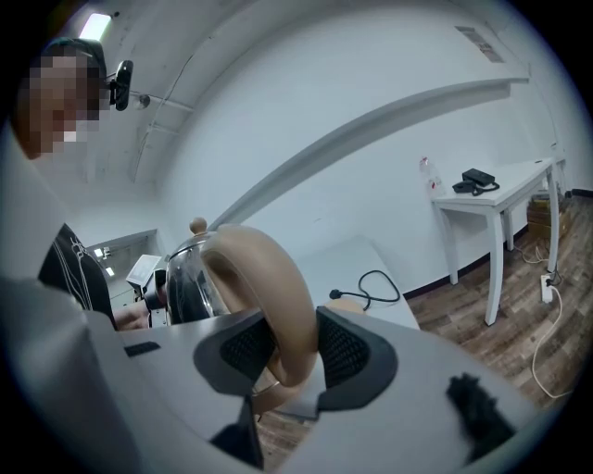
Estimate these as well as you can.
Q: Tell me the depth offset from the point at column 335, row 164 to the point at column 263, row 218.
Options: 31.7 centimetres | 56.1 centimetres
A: 31.7 centimetres
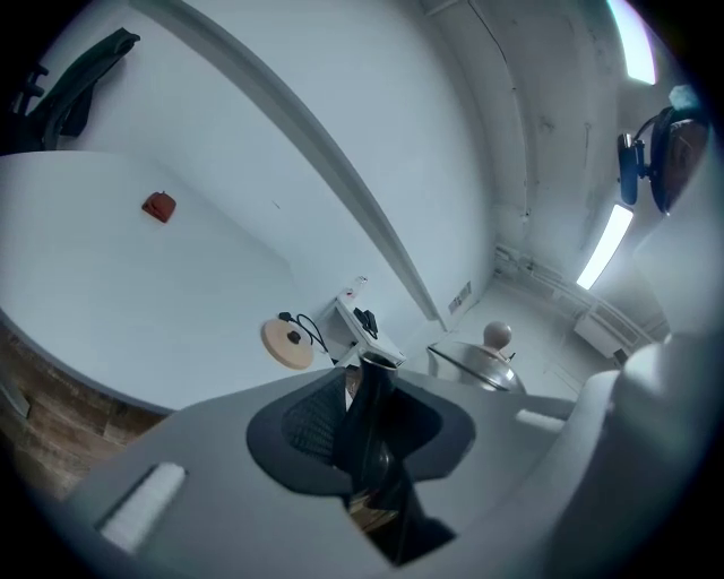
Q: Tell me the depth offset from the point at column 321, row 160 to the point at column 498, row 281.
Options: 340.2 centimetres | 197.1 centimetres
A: 197.1 centimetres
